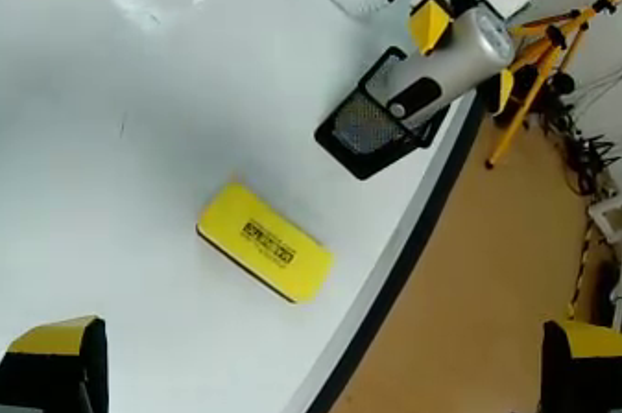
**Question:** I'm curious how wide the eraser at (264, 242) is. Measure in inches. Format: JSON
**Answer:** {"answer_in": 2.1}

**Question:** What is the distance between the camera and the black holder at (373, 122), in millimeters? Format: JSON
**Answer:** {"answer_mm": 329}

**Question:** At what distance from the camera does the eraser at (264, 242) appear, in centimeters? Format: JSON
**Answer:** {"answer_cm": 29.8}

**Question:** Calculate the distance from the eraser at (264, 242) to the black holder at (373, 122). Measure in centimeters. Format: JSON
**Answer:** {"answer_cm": 13.5}

